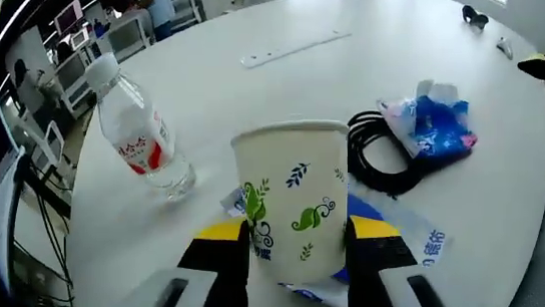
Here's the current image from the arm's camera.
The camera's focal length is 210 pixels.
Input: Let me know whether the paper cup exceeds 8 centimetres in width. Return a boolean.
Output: false
